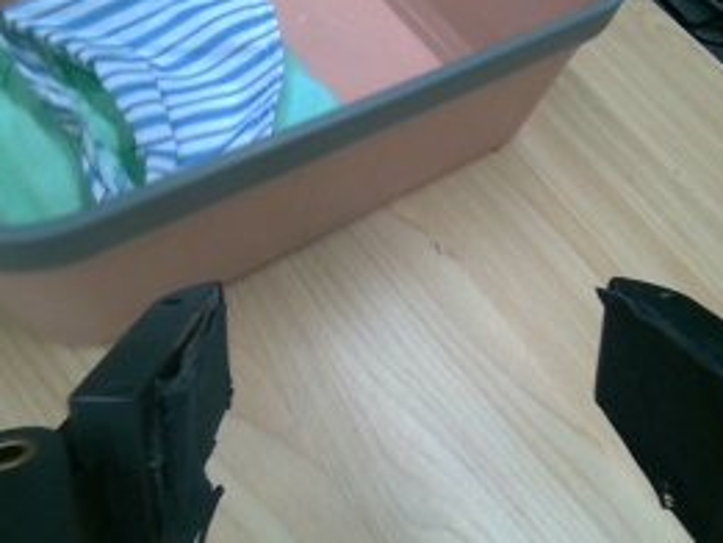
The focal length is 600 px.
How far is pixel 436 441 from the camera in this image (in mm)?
225

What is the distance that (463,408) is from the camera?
0.23 m

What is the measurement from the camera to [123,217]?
0.15 metres

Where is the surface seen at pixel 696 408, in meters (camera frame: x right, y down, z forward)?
(0.041, 0.017, 0.073)

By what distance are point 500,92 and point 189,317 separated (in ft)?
0.61

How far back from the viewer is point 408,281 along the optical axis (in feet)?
0.84

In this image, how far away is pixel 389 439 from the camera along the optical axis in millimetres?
222

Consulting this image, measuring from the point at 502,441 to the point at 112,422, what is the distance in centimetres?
19.0

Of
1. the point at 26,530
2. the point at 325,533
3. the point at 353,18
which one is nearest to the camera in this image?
the point at 26,530

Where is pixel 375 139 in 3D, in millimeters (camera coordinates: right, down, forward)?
(5, -45, 206)

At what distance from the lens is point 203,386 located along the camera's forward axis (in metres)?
0.08

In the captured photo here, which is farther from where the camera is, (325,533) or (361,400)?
(361,400)

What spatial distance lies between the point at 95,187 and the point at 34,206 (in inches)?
1.10

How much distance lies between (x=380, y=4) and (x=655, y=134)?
6.54 inches

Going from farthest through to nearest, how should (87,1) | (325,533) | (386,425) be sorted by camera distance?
(87,1)
(386,425)
(325,533)

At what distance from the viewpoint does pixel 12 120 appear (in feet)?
0.81

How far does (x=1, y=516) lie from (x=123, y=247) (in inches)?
4.77

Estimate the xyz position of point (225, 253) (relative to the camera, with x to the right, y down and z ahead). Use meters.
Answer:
(-0.047, -0.006, 0.211)

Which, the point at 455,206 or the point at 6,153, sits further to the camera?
the point at 455,206

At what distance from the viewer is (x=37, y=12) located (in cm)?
23.8

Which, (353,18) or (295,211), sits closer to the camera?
(295,211)

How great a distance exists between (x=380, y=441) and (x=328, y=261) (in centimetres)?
7.7

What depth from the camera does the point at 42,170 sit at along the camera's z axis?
238 millimetres
